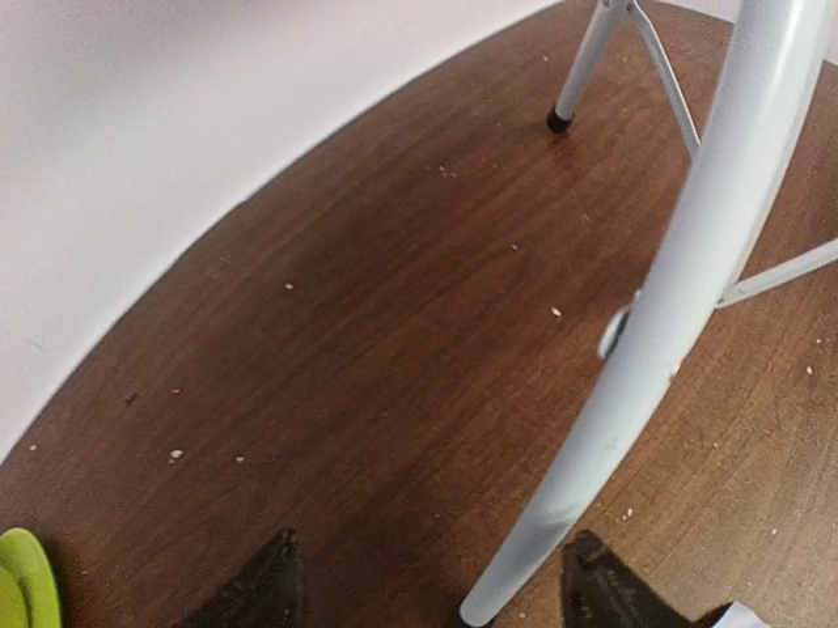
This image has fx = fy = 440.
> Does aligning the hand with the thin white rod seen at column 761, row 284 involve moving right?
Yes
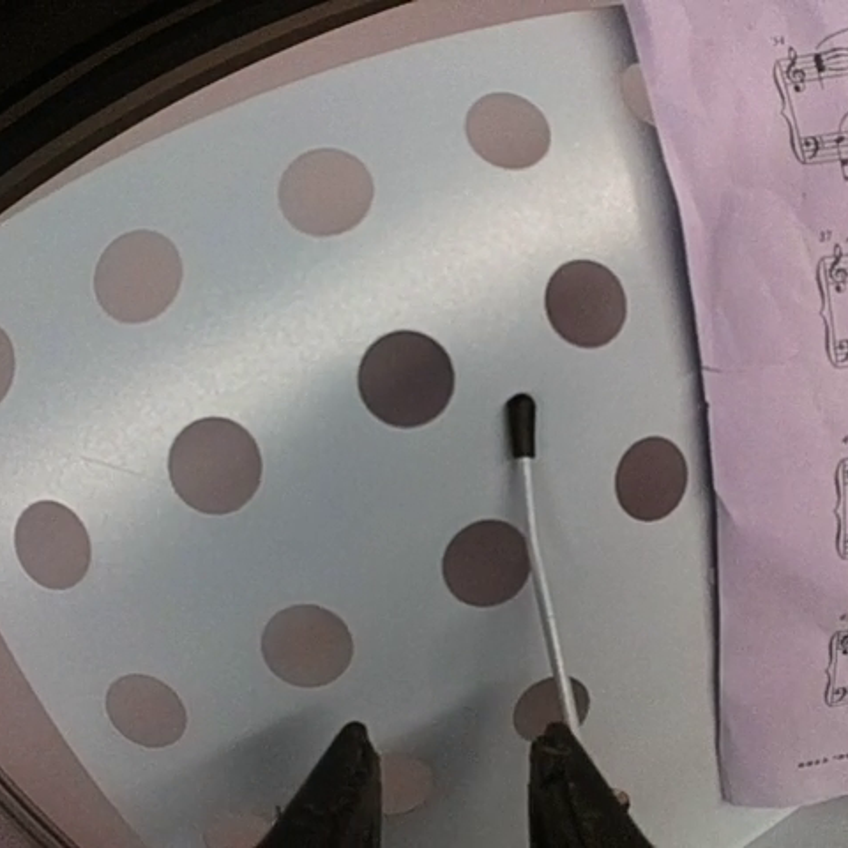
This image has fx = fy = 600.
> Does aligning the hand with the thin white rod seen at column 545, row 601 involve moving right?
Yes
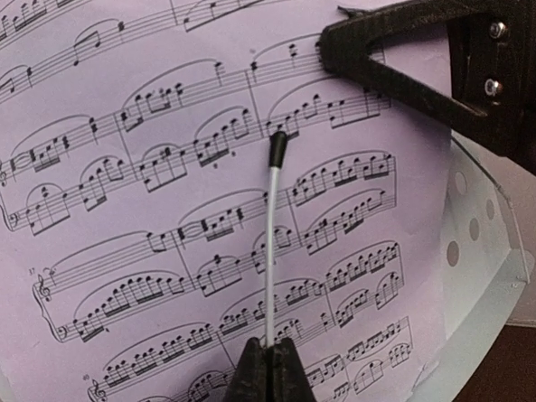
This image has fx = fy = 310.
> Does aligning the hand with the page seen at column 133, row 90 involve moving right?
No
